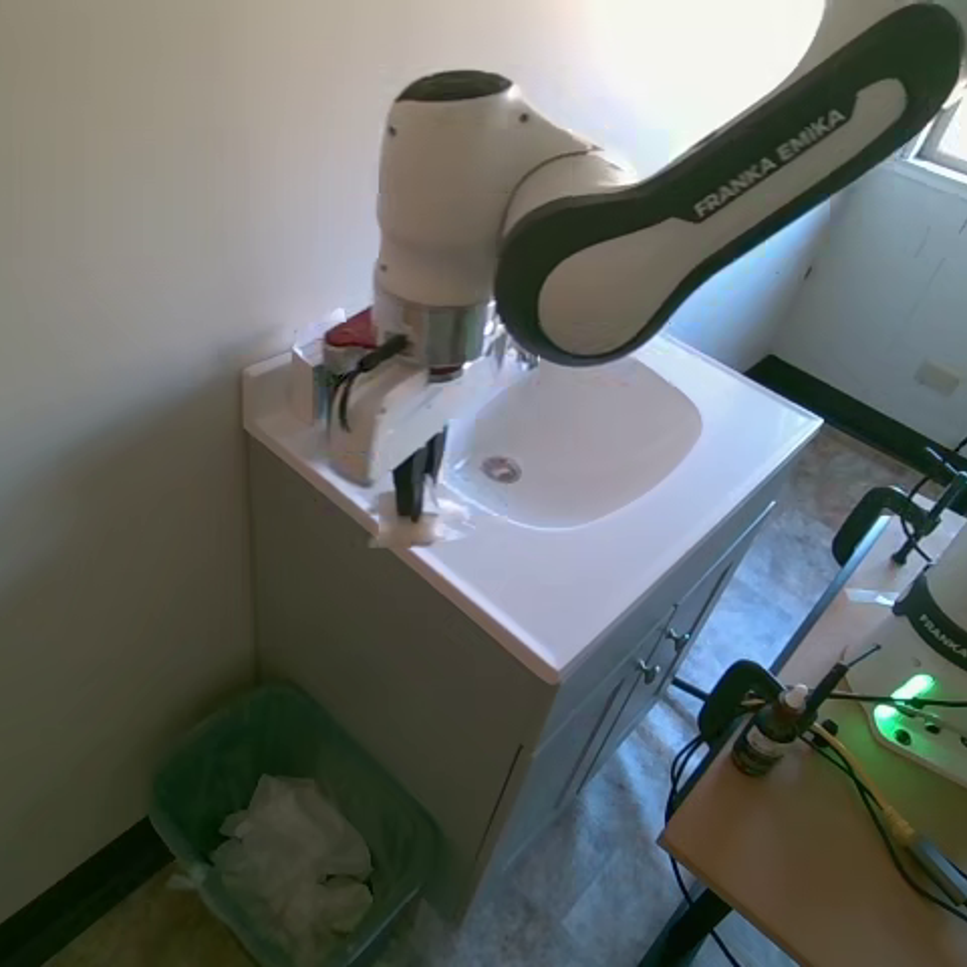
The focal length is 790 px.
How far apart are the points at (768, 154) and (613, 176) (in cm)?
9.7
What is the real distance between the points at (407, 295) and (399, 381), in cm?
5.8
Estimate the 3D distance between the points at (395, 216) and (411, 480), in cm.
22.8
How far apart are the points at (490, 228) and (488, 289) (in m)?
0.045
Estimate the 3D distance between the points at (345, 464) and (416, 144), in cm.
21.4
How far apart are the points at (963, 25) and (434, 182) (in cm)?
27.9
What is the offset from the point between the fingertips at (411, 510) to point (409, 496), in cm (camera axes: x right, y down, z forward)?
-0.1, -1.3, -2.6
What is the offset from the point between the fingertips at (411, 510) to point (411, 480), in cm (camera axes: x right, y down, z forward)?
0.2, -2.7, -4.3
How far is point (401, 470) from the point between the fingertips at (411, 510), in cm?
5.7
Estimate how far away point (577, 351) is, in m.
0.447
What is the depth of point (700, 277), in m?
0.430
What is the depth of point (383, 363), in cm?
53.9
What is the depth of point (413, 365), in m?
0.556
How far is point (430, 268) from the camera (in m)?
0.511
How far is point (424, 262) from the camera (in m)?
0.509
